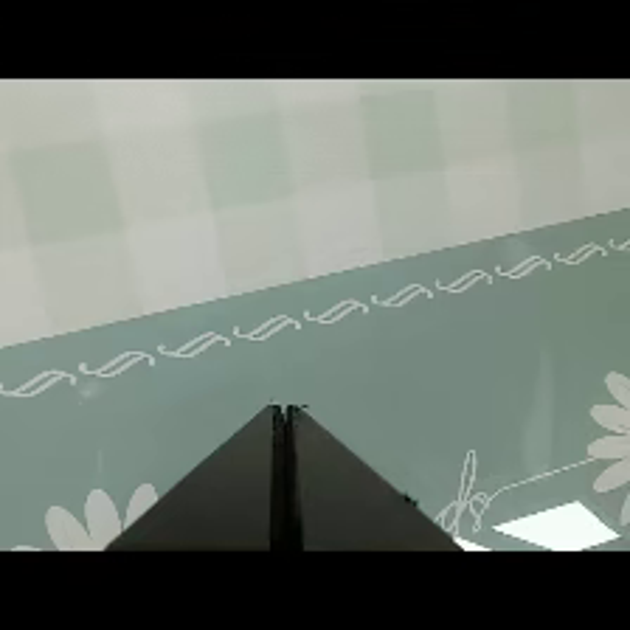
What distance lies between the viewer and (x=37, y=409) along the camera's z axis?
11.47 inches

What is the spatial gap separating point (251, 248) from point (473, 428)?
0.493ft

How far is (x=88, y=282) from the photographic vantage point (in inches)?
11.46

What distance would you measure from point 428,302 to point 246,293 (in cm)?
9.3

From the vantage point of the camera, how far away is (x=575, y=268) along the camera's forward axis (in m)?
0.359

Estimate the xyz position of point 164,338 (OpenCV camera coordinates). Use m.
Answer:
(-0.058, 0.006, 0.303)

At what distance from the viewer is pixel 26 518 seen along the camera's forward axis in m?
0.295

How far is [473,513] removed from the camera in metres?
0.358

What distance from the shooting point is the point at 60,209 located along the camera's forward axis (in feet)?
0.934

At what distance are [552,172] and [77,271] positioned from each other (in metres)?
0.240

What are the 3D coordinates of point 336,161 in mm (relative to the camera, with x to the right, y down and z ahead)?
(20, -77, 316)

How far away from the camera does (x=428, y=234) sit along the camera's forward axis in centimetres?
33.3

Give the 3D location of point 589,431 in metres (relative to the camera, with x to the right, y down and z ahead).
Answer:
(0.163, 0.058, 0.373)

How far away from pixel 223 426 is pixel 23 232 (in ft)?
0.400

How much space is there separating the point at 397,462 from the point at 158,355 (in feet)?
0.434

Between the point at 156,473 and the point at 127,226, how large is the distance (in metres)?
0.112

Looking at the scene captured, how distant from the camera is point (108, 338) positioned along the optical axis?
29.6cm

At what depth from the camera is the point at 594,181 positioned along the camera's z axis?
35.6 cm
